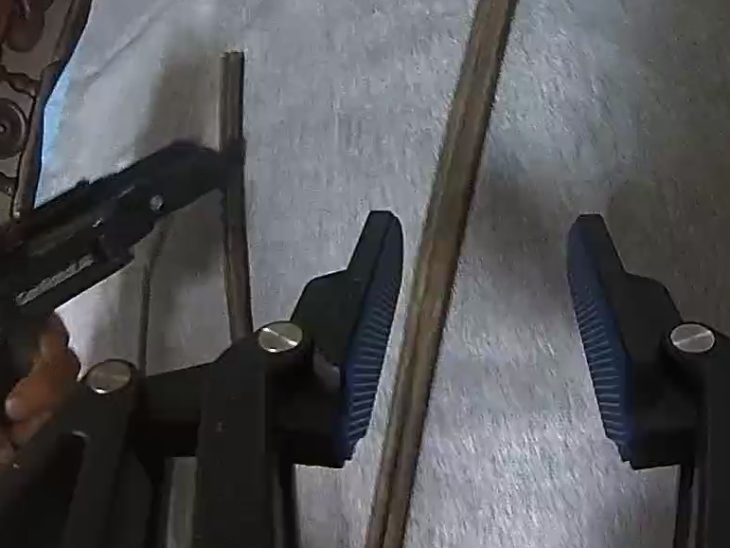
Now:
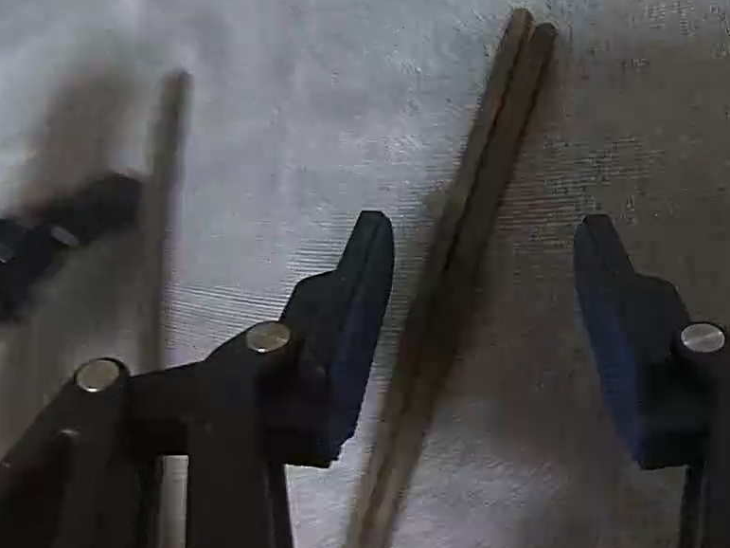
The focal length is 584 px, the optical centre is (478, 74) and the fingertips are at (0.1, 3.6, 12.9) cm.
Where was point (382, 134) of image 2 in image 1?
[403, 71]
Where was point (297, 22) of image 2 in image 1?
out of view
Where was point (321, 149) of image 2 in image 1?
[360, 94]
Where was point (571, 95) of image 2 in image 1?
[540, 9]
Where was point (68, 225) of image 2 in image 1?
[161, 192]
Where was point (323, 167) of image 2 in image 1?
[362, 108]
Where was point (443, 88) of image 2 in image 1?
[446, 23]
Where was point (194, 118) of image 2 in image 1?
[263, 89]
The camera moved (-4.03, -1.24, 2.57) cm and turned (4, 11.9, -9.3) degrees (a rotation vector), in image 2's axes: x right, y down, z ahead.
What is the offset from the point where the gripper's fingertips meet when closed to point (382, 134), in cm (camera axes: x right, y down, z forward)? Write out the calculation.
In image 1: (403, 71)
Lens distortion: small
With the camera's turn undone = (403, 71) rotated by (-4, -11.9, 9.3) degrees = (273, 90)
Disparity in x = 273 - 382 = -109 px
Pixels from centre = 273 - 478 = -205 px
Depth = (focal length * move right - pixels from centre * move ahead) / disparity = (584 * (-4.03) - (-205) * 2.57) / (-109) = (-2353.52 - (-526.85)) / (-109) = -1826.67 / (-109) = 16.8 cm
Right of the camera = (x - centre x) * depth / focal length = (382 - 478) * 16.8 / 584 = -2.8 cm
Down from the camera = (y - centre y) * depth / focal length = (134 - 74) * 16.8 / 584 = 1.7 cm
Offset = (right, down, depth) - fingertips = (-2.8, 1.7, 16.8) - (0.1, 3.6, 12.9) = (-2.9, -1.9, 3.9) cm
Between the fingers? no
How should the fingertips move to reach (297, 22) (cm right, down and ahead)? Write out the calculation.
In image 1: out of view, so can't triangulate
Depth by eye: about 20.1 cm
Right of the camera: about -6.4 cm
Down from the camera: about -1.9 cm
Offset = (right, down, depth) - fingertips = (-6.4, -1.9, 20.1) - (0.1, 3.6, 12.9) = (-6.5, -5.5, 7.2) cm
Between the fingers? no
